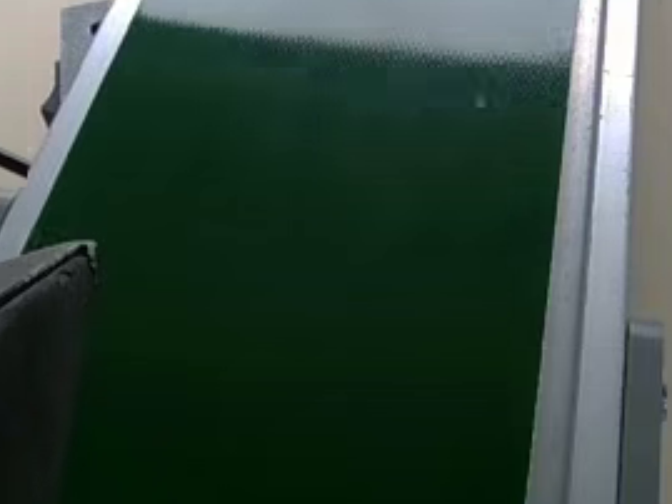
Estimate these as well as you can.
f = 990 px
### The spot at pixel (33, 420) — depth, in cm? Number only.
8.2

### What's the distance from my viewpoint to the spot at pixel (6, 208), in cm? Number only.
16.1

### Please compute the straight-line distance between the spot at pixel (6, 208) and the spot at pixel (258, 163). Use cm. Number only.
4.2

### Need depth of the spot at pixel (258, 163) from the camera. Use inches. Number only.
6.1

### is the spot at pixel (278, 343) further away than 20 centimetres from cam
No.

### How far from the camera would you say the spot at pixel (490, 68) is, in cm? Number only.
16.1

